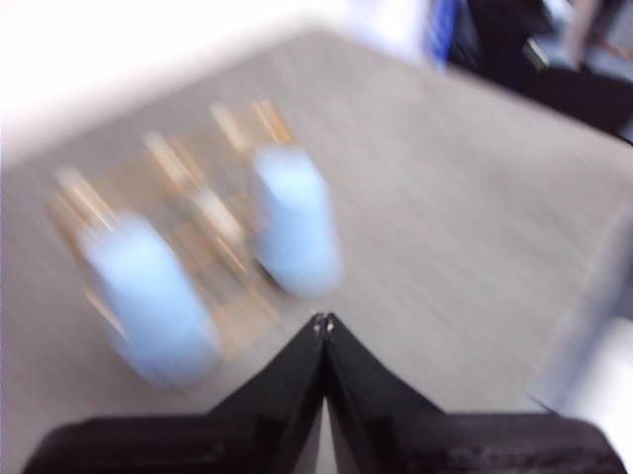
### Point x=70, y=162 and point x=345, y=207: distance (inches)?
Approximately 17 in.

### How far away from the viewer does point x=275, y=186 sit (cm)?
Somewhere near 44 cm.

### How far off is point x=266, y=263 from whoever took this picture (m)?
It's roughly 0.52 m from the lens.

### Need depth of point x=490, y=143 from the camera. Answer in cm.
79 cm, roughly.

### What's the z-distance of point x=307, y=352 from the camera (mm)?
Estimated at 104 mm.

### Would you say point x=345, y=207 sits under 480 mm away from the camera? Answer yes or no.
No

